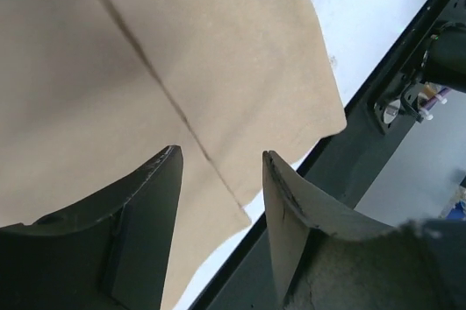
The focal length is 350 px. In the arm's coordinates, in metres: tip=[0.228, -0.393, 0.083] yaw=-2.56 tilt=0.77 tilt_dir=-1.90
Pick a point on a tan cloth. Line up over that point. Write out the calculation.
Tan cloth: pixel (61, 108)
Where the gripper would land: (155, 107)
Error right in the picture: about -0.049 m
Error up in the picture: about 0.013 m
Picture right, in the arm's axes = (cos(yaw), sin(yaw)) = (cos(-2.56), sin(-2.56)) = (-0.836, -0.549)
Picture up, in the arm's axes = (-sin(yaw), cos(yaw)) = (0.549, -0.836)
Move = error right * picture right + error up * picture up = -0.049 * (-0.836, -0.549) + 0.013 * (0.549, -0.836) = (0.048, 0.016) m
Target = tip + move = (0.228, -0.393) + (0.048, 0.016) = (0.276, -0.377) m
Length of the move = sqrt(0.048^2 + 0.016^2) = 0.051 m
Lined up before the move (within 0.02 m)? 0.051 >= 0.02, so no
